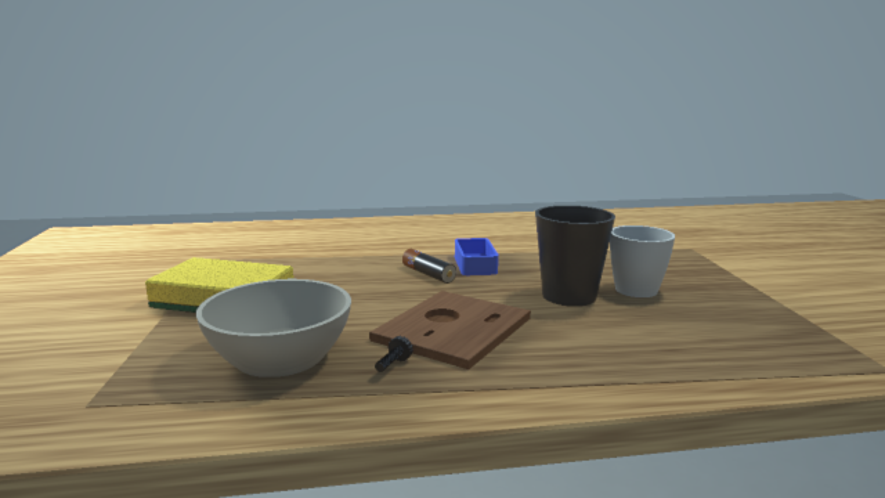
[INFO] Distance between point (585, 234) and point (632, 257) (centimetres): 6.8
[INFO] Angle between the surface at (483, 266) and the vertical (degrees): 0
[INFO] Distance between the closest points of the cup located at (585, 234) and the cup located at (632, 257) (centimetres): 0.9
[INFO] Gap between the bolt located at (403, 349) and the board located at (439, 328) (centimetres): 1.0
